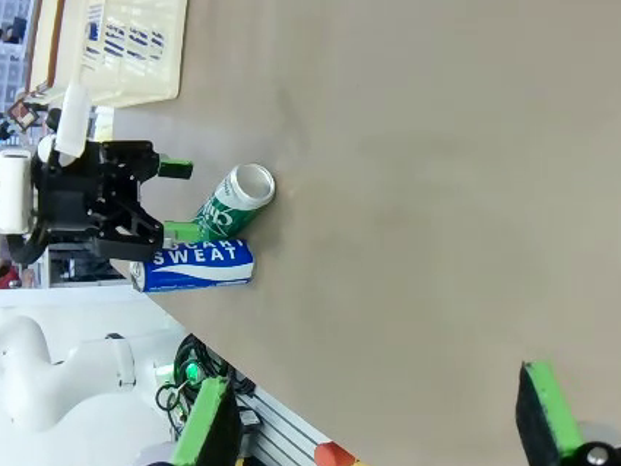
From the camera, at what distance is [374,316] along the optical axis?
409 mm

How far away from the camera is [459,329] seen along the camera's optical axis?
1.111 ft

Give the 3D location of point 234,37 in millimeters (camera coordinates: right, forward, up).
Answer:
(-92, 607, 235)

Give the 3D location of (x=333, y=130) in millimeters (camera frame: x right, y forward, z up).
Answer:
(20, 449, 87)

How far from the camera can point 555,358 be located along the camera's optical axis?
0.904ft

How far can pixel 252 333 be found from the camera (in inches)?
22.48

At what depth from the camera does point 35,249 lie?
1.435 ft

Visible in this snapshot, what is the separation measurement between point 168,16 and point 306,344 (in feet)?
1.660

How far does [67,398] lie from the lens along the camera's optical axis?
79.1 cm

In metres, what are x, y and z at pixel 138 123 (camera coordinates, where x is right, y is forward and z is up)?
(-0.325, 0.953, 0.204)

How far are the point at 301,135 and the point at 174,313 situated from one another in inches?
15.81

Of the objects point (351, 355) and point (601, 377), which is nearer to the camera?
point (601, 377)

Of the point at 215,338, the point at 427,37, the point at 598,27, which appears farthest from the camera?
the point at 215,338

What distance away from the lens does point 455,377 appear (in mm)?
341

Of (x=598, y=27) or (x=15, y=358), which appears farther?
(x=15, y=358)

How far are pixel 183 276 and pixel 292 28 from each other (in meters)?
0.266

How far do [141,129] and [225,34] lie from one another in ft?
1.243

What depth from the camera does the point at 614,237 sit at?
0.246m

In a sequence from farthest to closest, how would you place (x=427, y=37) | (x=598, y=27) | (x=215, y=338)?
1. (x=215, y=338)
2. (x=427, y=37)
3. (x=598, y=27)

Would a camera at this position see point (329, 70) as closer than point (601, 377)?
No

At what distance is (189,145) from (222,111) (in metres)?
0.111

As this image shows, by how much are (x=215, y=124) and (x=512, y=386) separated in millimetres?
479

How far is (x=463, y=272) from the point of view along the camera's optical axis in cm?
33.6
